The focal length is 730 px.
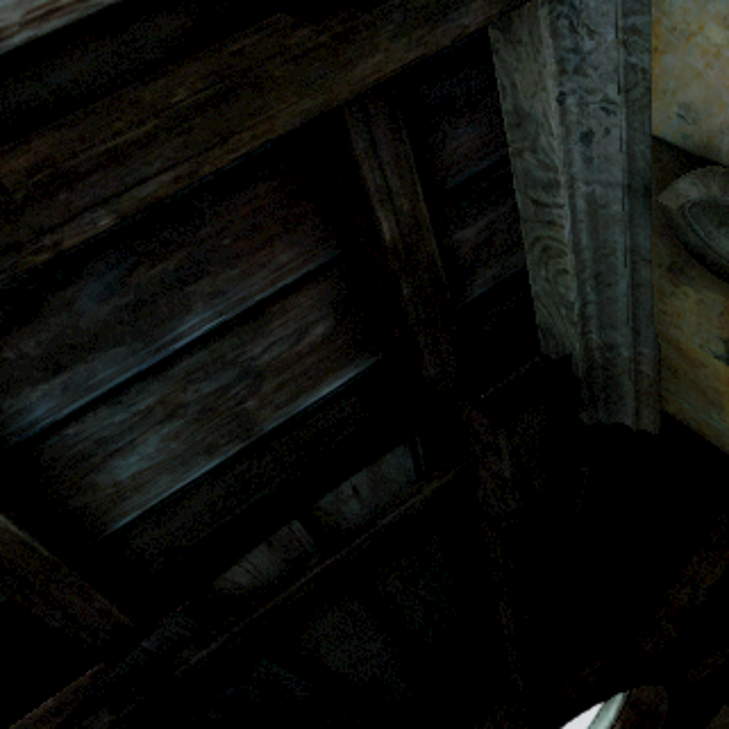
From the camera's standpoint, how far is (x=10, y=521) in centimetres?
231

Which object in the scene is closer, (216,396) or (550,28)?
(550,28)

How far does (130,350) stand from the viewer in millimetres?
2479

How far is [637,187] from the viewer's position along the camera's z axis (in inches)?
99.7

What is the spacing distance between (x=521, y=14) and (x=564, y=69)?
0.70 feet

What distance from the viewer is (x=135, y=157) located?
1.91 meters

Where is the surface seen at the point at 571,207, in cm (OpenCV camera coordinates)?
(79, -58, 271)

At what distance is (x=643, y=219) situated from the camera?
260 cm

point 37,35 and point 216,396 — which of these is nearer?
point 37,35

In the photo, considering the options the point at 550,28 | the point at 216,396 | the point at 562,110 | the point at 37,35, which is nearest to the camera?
the point at 37,35

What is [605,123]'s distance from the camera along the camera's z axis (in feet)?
8.06

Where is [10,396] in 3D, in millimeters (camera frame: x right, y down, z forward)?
(-1057, 111, 2359)

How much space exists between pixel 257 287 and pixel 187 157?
0.68 metres

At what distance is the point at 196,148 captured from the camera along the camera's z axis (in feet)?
6.46

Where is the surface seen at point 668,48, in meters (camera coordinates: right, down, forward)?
(0.90, -0.91, 2.12)

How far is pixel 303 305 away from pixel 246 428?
54 cm

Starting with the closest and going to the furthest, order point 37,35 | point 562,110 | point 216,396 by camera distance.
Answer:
point 37,35 < point 562,110 < point 216,396

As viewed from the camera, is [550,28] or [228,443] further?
[228,443]

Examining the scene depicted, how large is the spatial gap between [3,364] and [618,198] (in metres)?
2.10

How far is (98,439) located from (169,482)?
34 cm

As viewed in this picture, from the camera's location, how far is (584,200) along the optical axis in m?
2.68

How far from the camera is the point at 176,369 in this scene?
2592mm

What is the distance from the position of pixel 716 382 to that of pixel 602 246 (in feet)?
2.33
